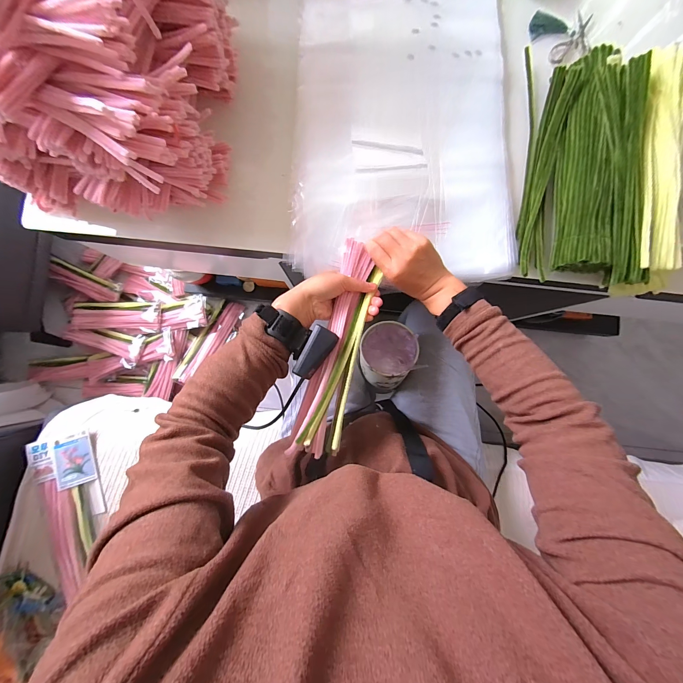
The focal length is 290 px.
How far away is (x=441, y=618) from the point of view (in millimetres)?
202

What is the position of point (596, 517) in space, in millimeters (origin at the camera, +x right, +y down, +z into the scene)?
(201, 139, 226)

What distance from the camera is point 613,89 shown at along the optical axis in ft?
1.288

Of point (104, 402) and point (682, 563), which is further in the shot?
point (104, 402)

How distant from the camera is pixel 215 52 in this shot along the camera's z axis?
364 mm

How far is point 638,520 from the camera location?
21.9cm

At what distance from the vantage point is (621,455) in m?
0.258

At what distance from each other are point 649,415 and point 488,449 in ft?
2.683

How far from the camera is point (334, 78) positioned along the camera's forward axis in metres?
0.436

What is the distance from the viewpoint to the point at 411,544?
0.830ft

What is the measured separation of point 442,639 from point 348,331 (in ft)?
0.973

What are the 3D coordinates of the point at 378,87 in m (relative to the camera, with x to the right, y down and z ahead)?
(0.057, -0.392, 0.443)

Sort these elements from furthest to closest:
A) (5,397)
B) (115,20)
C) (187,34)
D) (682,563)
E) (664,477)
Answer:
1. (5,397)
2. (664,477)
3. (187,34)
4. (115,20)
5. (682,563)

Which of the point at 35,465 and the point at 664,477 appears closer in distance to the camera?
the point at 35,465

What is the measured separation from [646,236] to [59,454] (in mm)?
1029

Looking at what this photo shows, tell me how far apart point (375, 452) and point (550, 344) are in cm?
98.6

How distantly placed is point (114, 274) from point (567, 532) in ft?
4.202

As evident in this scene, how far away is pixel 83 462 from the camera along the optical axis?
563 mm

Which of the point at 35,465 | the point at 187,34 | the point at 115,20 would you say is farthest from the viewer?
the point at 35,465

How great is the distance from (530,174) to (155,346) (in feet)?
3.337

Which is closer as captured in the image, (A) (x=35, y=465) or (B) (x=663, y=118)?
(B) (x=663, y=118)

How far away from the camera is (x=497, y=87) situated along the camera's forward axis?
0.443m

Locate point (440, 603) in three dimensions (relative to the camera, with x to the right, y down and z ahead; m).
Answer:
(0.073, 0.192, 0.211)
